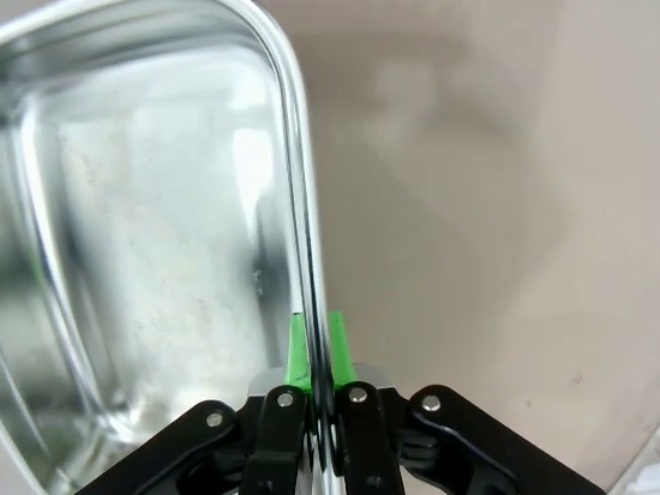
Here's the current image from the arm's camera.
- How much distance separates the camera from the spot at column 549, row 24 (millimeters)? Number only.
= 124
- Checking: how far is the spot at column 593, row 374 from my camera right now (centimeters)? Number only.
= 17.6
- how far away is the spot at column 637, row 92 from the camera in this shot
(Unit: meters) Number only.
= 0.130
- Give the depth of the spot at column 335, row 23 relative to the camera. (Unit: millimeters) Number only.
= 128
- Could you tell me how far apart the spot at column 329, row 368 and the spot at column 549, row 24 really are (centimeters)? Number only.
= 13.5
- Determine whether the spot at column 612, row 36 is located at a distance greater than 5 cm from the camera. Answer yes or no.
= Yes
